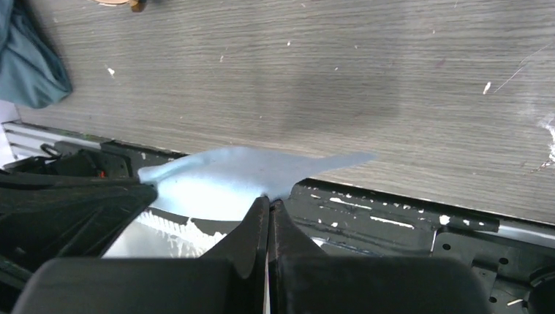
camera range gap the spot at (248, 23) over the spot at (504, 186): 0.06 m.
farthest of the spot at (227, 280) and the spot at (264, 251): The spot at (264, 251).
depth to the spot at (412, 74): 0.24 m.
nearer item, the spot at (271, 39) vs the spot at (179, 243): The spot at (271, 39).
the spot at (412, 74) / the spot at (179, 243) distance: 0.40 m.
